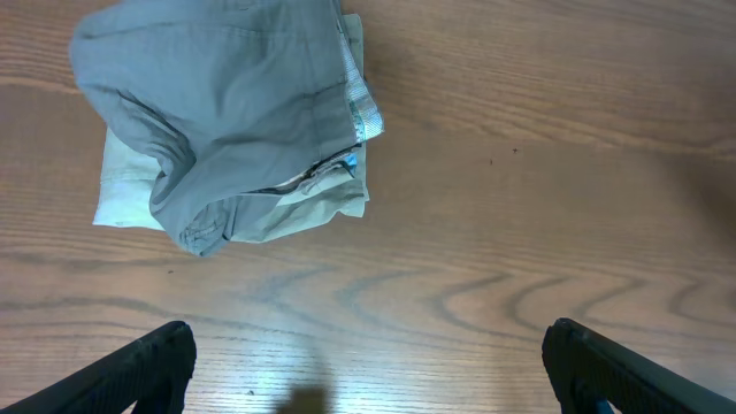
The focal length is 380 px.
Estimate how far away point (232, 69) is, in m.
0.393
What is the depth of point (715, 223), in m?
0.520
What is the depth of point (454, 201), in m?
0.475
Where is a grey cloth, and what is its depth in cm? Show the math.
Pixel: (211, 75)
Edge pixels: (130, 146), (335, 28)
Size in the image = √((335 - 130)² + (146 - 28)²) = 237 px
True size ≈ 24.4 cm
Distance from the camera = focal length · true size / size in the image = 380 · 24.4 / 237 = 39.1 cm
